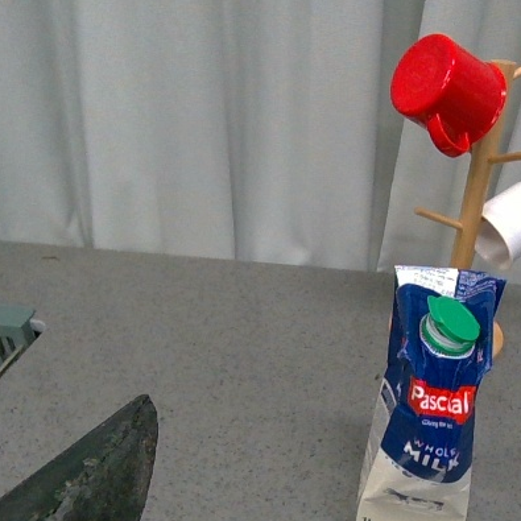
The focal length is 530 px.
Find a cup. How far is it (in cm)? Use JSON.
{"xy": [451, 92], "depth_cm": 39.9}
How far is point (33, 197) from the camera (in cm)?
70.0
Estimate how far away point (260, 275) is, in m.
0.701
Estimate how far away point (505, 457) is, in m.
0.460
